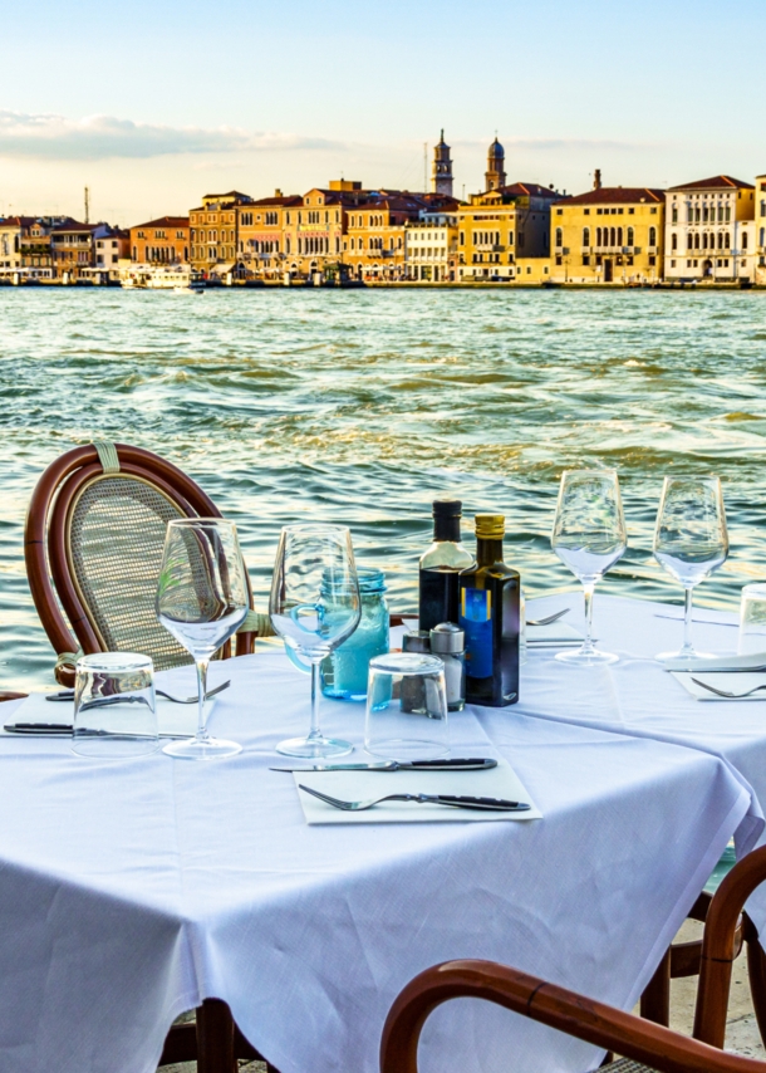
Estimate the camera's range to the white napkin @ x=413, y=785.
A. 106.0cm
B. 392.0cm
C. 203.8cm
C.

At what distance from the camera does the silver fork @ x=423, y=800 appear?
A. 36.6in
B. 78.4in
B.

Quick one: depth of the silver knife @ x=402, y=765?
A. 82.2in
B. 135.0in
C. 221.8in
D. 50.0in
A.

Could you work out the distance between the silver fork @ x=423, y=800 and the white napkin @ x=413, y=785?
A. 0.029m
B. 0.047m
B.

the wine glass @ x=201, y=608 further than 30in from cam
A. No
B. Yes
B.

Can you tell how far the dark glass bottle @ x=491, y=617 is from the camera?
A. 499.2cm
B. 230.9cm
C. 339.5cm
B.

